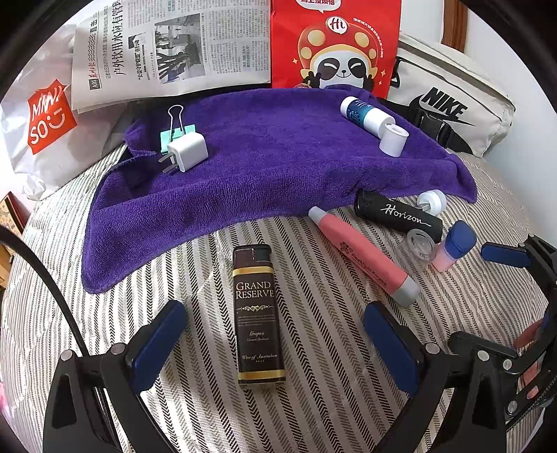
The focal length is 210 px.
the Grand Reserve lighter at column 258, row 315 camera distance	4.0 inches.
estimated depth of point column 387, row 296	4.5 inches.
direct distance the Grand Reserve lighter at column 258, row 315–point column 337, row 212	3.7 inches.
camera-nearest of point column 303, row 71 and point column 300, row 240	Point column 300, row 240.
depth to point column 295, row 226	5.7 inches.
